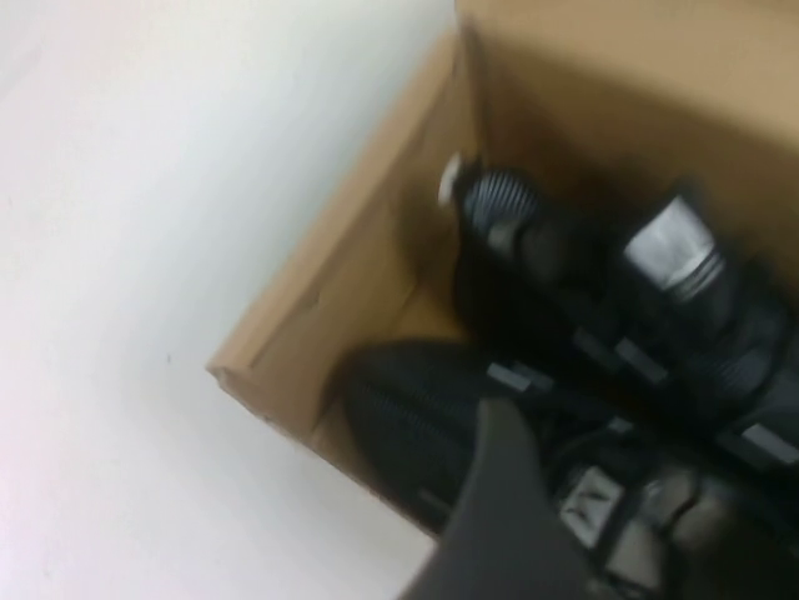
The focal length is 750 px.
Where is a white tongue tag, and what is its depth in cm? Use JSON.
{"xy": [672, 249], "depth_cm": 33.2}
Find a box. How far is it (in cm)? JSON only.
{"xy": [622, 96], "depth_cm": 34.6}
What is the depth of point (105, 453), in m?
0.482
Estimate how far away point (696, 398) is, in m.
0.351
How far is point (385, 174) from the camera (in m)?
0.377
